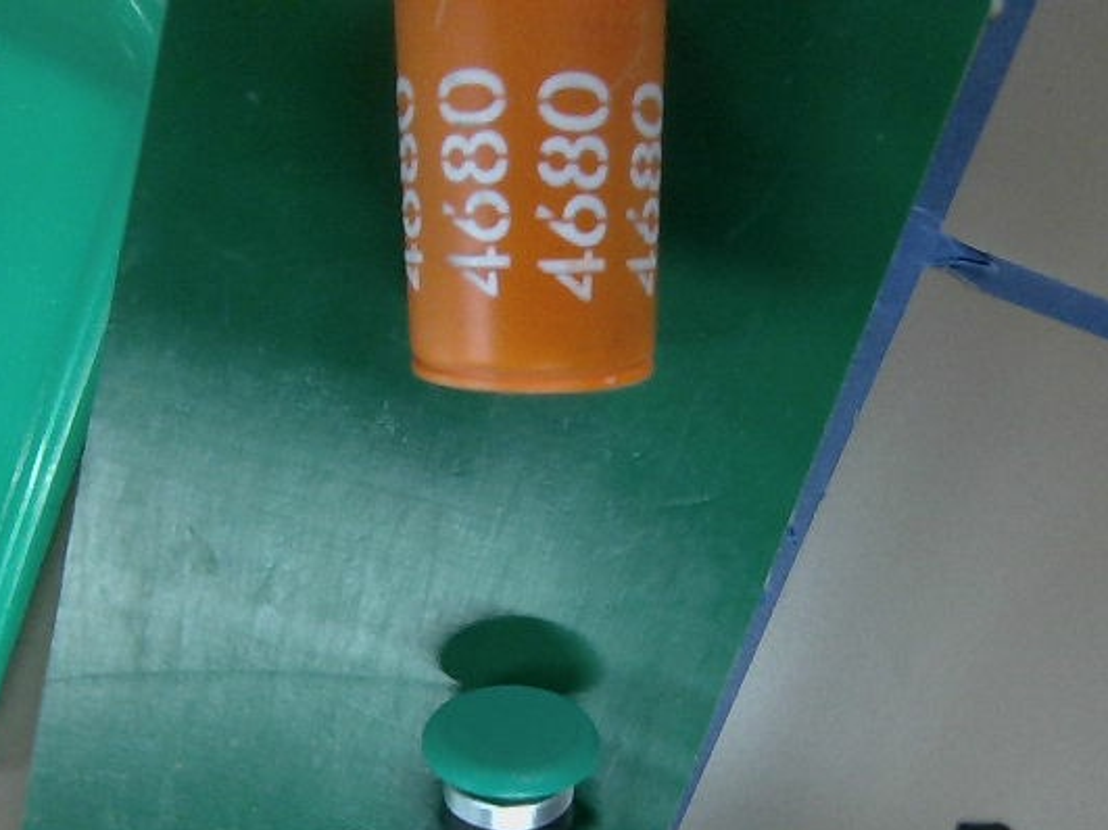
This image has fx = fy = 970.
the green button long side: 38 millimeters
